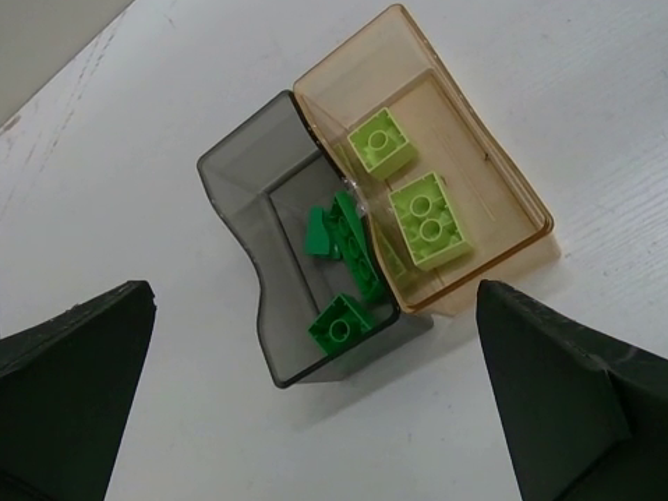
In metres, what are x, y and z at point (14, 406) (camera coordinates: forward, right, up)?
(0.088, -0.052, -0.025)

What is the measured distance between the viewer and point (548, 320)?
0.109 m

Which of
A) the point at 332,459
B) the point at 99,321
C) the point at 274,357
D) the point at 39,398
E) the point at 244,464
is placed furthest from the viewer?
the point at 244,464

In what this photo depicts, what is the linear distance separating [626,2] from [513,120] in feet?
0.294

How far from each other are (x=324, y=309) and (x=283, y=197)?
0.290 ft

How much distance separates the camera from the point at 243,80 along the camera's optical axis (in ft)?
1.438

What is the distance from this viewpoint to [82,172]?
51.6 centimetres

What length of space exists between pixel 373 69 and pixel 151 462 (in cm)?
31.6

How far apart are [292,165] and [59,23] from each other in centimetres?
32.8

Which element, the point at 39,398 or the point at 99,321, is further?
the point at 99,321

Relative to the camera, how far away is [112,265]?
46.6 cm

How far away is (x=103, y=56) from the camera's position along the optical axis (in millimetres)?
541

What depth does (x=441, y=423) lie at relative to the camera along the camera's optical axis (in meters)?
0.306

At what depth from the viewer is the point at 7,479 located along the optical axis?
8.7 cm

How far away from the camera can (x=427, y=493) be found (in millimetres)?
301

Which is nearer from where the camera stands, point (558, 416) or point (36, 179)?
point (558, 416)

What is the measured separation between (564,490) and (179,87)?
1.500ft

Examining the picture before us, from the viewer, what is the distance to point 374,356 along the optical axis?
13.00 inches

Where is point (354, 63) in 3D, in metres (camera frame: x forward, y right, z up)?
(0.326, 0.013, 0.113)

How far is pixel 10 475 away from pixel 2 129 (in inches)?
25.04

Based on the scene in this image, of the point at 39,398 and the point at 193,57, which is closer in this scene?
the point at 39,398

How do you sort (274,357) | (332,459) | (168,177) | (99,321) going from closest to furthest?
(99,321)
(274,357)
(332,459)
(168,177)

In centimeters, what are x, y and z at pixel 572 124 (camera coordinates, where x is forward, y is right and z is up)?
(30.5, 13.4, 7.1)
